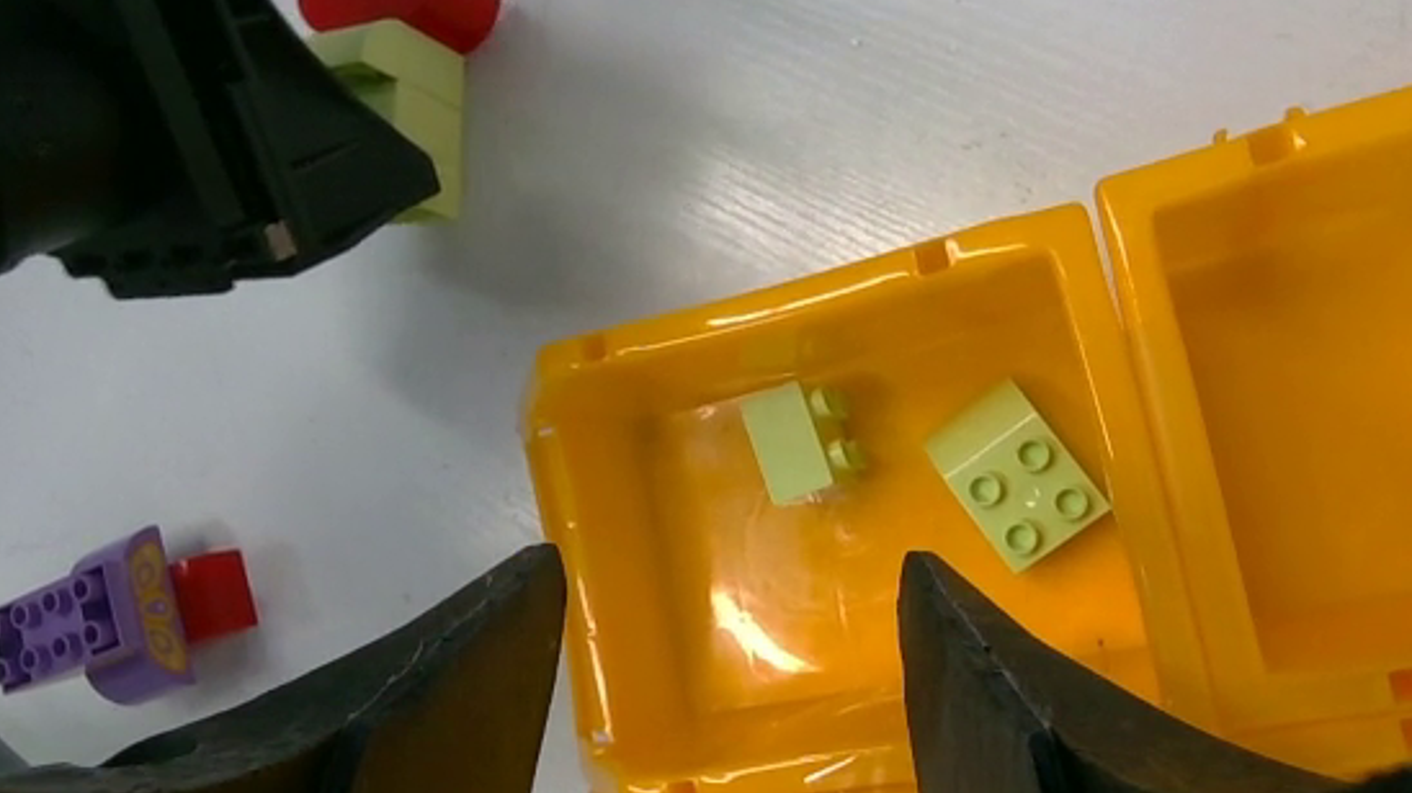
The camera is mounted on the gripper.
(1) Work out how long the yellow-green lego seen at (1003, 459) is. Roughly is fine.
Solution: ~44 millimeters
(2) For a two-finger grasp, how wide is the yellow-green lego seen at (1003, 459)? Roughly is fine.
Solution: ~30 millimeters
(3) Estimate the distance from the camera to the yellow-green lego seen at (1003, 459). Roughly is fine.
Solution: ~274 millimeters
